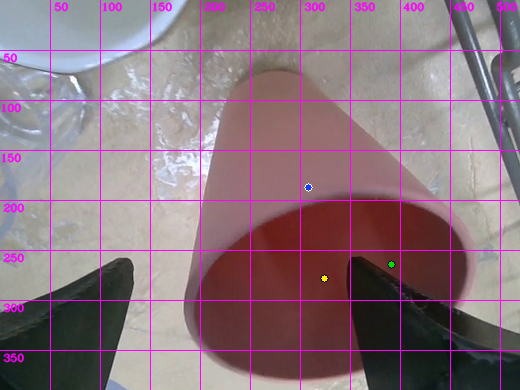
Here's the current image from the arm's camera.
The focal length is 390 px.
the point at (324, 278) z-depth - 16 cm
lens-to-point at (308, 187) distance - 9 cm
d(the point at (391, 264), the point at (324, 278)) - 3 cm
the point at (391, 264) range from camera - 15 cm
